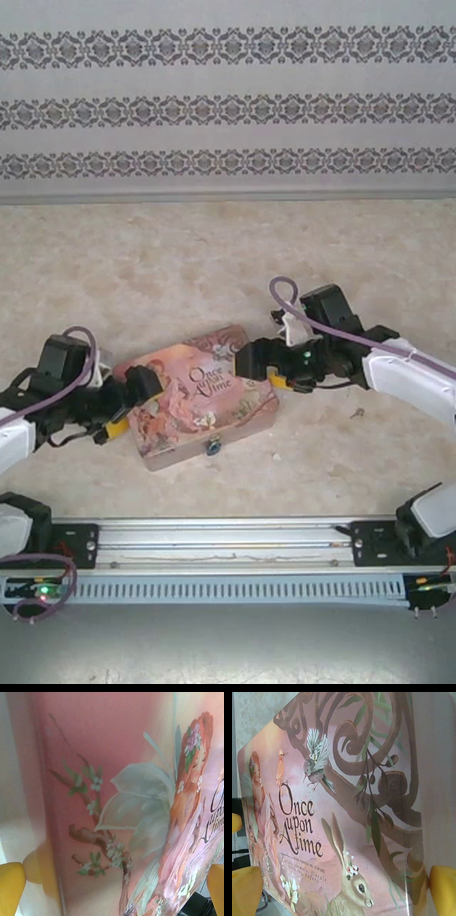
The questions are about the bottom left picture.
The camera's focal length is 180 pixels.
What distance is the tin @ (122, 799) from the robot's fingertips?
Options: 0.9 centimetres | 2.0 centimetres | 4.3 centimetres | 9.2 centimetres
4.3 centimetres
